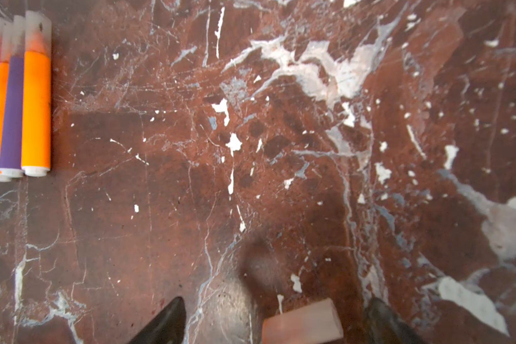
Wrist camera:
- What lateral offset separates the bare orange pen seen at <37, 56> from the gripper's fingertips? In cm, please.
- Left: 19.8 centimetres.
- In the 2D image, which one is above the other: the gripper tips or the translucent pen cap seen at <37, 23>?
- The translucent pen cap seen at <37, 23>.
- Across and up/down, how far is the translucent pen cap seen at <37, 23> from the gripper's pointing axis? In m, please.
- Left: 0.201 metres; up: 0.124 metres.
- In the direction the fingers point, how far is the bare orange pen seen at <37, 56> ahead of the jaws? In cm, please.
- 14.8 centimetres.
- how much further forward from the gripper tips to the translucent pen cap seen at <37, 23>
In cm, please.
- 16.4 centimetres.
